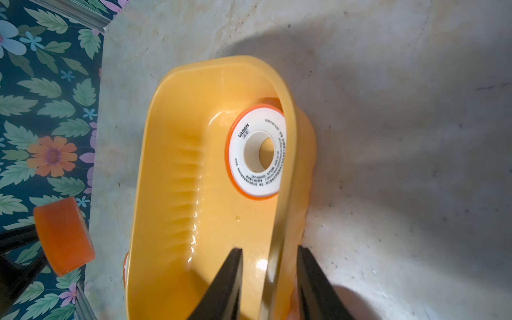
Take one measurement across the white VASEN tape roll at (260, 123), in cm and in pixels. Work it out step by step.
Physical size: about 6.7 cm
Edge pixels: (248, 197), (261, 104)
Size in the image = sqrt((261 - 248)^2 + (197 - 104)^2) = 94 px
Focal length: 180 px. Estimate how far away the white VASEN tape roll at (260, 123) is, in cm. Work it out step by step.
Distance from the camera = focal length * physical size / size in the image = 180 * 6.7 / 94 = 12.8 cm
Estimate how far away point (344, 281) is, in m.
0.13
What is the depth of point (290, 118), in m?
0.08
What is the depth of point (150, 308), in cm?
18.2
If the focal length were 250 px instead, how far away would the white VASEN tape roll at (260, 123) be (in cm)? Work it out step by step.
Distance from the camera = focal length * physical size / size in the image = 250 * 6.7 / 94 = 17.8 cm
